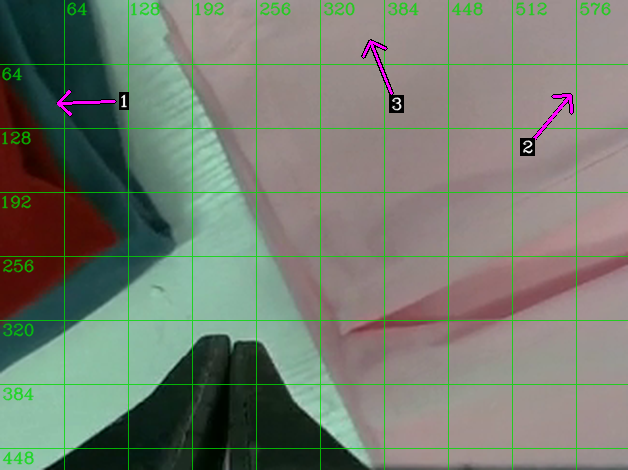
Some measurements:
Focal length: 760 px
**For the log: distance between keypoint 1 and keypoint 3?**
distance from keypoint 1 to keypoint 3 is roughly 105mm

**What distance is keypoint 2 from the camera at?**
Relative to the camera, keypoint 2 sits at a depth of 258mm.

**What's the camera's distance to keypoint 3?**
The z-distance from the camera to keypoint 3 is 256mm.

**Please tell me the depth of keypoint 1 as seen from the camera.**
From where the picture was taken, keypoint 1 is about 247mm away.

